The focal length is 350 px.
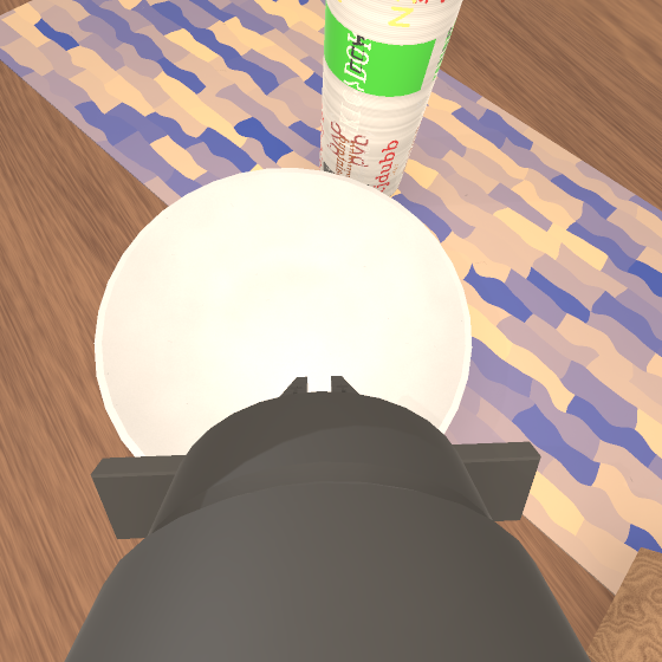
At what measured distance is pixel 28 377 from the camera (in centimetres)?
17.6

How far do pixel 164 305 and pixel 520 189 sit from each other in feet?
0.76

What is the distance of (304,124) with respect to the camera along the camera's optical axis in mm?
238

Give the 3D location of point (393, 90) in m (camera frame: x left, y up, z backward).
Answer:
(-0.026, 0.101, -0.146)

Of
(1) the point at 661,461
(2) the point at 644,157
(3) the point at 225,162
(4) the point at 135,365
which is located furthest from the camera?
(2) the point at 644,157

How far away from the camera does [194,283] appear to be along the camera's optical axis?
184mm

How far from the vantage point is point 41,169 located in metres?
0.22

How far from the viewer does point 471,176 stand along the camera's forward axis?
0.763ft

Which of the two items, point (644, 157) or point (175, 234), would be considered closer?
point (175, 234)

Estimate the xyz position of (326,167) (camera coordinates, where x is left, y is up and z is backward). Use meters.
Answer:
(0.002, 0.095, -0.202)

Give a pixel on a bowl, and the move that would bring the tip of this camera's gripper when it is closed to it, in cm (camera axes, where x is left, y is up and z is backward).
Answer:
(277,307), offset (2.5, 3.2, -5.7)

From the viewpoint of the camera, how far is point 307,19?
0.27 meters

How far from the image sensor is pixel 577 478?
17.4cm

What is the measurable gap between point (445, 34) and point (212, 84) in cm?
18.0

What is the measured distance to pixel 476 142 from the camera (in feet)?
0.80

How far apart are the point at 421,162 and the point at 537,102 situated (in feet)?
0.38

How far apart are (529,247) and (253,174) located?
0.560 feet

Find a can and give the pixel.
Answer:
(378,83)

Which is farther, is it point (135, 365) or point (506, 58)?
point (506, 58)
